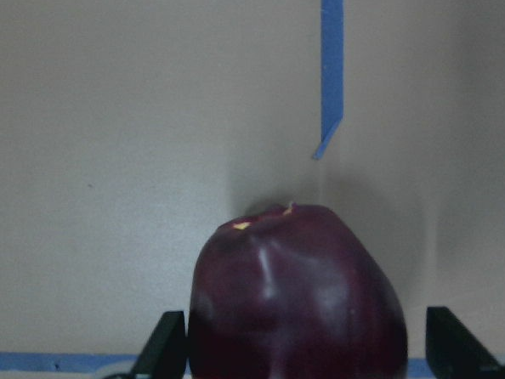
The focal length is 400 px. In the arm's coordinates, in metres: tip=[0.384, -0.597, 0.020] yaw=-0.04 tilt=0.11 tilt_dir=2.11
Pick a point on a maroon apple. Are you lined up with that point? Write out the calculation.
Maroon apple: at (293, 302)
Going straight down, the gripper lands at: (302, 317)
Offset right in the image ≈ -0.003 m
Offset up in the image ≈ 0.014 m
Image right, in the arm's axes = (cos(yaw), sin(yaw)) = (cos(-0.04), sin(-0.04)) = (0.999, -0.040)
Image up, in the arm's axes = (-sin(yaw), cos(yaw)) = (0.040, 0.999)
Move = offset right * image right + offset up * image up = -0.003 * (0.999, -0.040) + 0.014 * (0.040, 0.999) = (-0.002, 0.014) m
Goal = tip + move = (0.384, -0.597) + (-0.002, 0.014) = (0.382, -0.583) m
Length of the move = sqrt((-0.002)^2 + 0.014^2) = 0.014 m
Lined up (within 0.02 m)? 0.014 < 0.02, so yes
